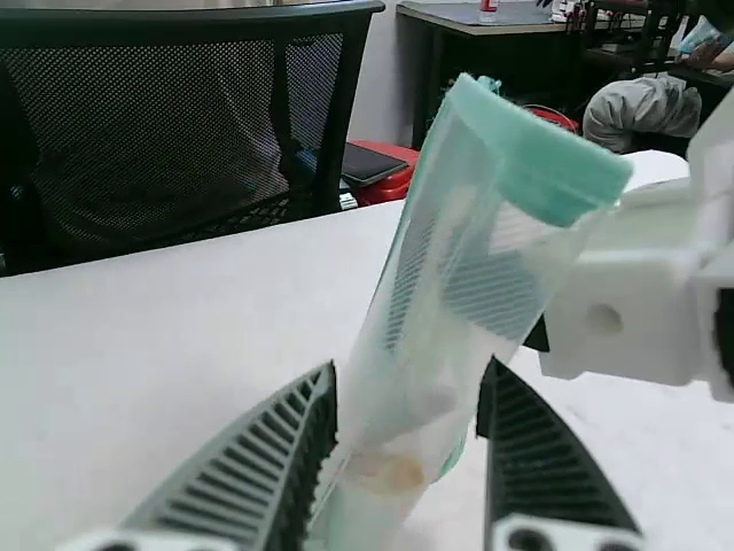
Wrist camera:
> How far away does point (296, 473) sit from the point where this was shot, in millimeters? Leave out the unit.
96
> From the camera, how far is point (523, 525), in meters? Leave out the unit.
0.084
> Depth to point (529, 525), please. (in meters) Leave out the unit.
0.084
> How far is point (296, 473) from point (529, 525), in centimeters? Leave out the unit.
4.1
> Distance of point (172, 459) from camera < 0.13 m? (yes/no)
no
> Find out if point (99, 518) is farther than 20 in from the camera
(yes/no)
no
